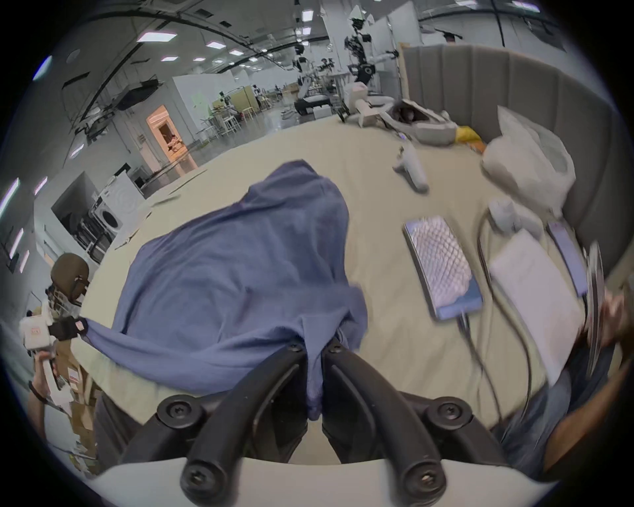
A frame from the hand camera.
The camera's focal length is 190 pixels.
### between the point at (445, 111) and the point at (341, 214) which is further from camera
The point at (445, 111).

### In the actual world, the point at (445, 111) is how far from the point at (355, 339) (cm)?
86.5 cm.

### What's the camera depth reading for the point at (355, 339) (cm)?
18.3 cm.

